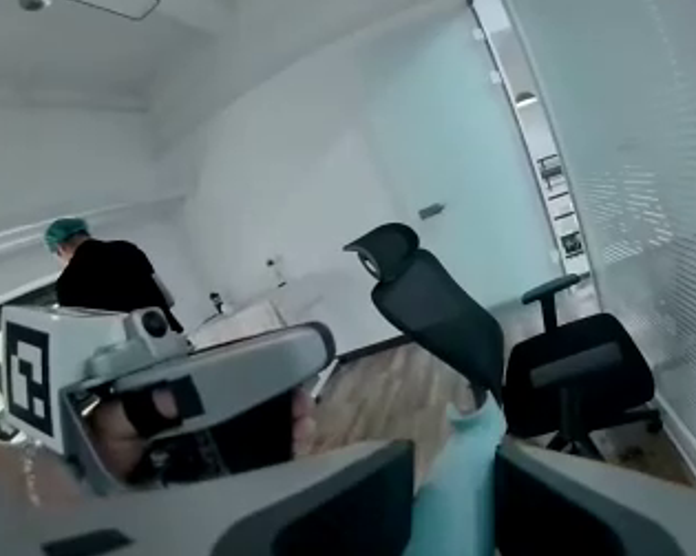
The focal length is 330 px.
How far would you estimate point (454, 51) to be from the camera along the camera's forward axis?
2.091 metres

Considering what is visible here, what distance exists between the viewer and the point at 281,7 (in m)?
2.501

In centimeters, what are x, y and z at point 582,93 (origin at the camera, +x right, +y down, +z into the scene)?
(72.4, -63.8, 83.0)

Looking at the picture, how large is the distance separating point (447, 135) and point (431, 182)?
36.5cm

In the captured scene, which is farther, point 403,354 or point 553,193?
point 403,354

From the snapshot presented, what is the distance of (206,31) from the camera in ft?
8.466

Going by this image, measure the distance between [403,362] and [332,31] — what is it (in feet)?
8.940

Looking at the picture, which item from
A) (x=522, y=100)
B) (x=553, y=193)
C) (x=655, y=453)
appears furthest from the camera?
(x=553, y=193)

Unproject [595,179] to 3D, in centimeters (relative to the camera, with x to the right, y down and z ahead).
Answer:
(88.4, -38.5, 96.9)

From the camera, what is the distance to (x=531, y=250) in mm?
2249

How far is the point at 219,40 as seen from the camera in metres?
2.783

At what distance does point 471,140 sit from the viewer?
2213 millimetres

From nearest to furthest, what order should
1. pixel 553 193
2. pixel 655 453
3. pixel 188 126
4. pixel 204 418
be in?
pixel 204 418 → pixel 655 453 → pixel 553 193 → pixel 188 126

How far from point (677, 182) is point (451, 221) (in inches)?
76.71

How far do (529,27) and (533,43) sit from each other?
0.224 ft

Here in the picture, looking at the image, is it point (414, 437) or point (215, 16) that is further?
point (215, 16)

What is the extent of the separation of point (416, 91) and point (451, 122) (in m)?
0.357

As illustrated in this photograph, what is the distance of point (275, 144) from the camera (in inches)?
110.84

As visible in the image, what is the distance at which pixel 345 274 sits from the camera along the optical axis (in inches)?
113.40

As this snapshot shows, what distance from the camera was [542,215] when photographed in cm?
215.3

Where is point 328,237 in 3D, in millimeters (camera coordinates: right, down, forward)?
(-170, -338, 2846)

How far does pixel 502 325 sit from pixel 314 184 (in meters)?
1.887
